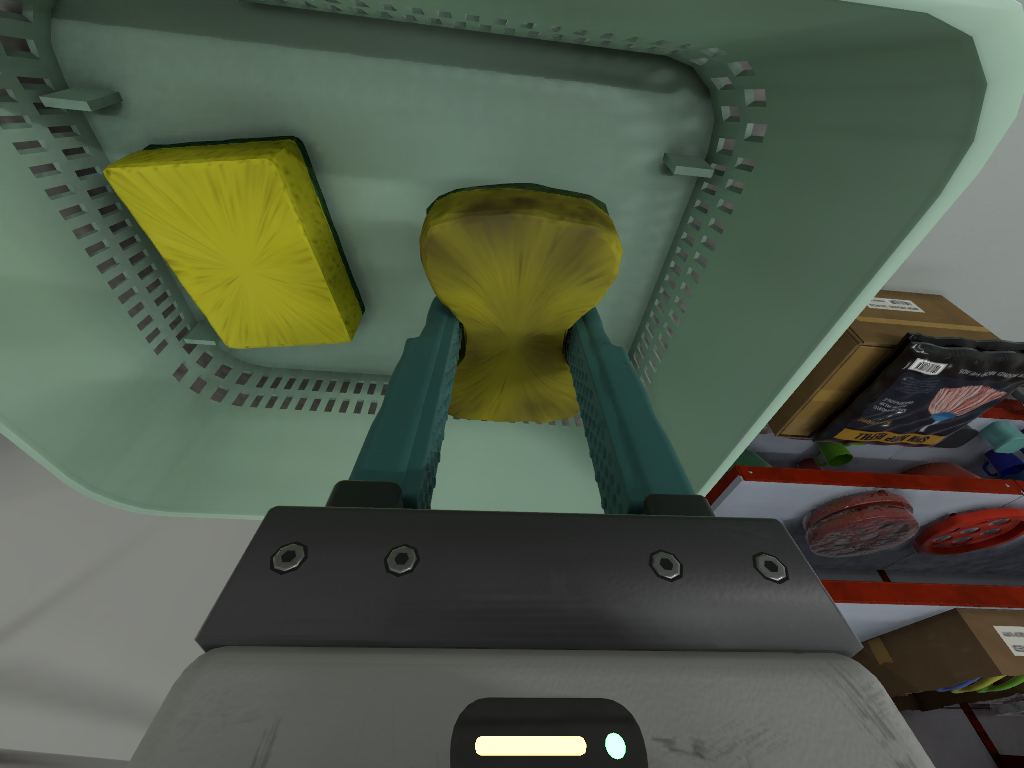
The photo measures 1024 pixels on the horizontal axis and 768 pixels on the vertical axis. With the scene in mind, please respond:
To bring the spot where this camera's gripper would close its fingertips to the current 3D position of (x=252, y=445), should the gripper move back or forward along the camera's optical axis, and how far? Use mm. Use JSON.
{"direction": "forward", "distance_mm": 70}

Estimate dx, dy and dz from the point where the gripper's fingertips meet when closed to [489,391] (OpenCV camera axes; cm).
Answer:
(-1.0, 3.1, 0.1)

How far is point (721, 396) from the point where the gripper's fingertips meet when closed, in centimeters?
9.8

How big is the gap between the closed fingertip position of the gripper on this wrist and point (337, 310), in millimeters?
92

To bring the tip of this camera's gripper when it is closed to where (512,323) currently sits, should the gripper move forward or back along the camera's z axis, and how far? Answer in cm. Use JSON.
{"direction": "back", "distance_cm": 2.2}

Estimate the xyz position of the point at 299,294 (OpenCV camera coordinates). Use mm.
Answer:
(-100, -42, 192)

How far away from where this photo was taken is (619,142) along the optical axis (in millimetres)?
174

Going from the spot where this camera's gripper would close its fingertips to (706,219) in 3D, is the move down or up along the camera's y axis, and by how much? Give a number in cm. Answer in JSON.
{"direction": "up", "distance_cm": 4.5}

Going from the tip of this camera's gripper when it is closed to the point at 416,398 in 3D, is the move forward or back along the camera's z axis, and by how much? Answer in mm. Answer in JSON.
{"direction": "back", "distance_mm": 64}

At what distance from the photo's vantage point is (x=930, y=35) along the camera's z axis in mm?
84

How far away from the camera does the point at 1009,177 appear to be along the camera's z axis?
1.01m

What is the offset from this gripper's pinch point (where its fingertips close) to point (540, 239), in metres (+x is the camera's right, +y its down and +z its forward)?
(0.008, -0.016, -0.042)

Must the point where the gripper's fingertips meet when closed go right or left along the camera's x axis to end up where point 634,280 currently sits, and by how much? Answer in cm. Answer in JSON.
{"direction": "right", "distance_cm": 6.6}

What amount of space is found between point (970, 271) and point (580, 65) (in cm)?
168.5

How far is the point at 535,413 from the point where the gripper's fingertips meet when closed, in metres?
0.04

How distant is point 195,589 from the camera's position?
660 millimetres

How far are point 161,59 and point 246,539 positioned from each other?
86.6 cm

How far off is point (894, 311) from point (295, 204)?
1.53 metres

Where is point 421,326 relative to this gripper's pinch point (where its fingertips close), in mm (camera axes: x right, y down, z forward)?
(-54, -7, 77)

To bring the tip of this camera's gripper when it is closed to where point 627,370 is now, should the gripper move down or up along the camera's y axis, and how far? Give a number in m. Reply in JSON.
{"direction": "down", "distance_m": 0.024}
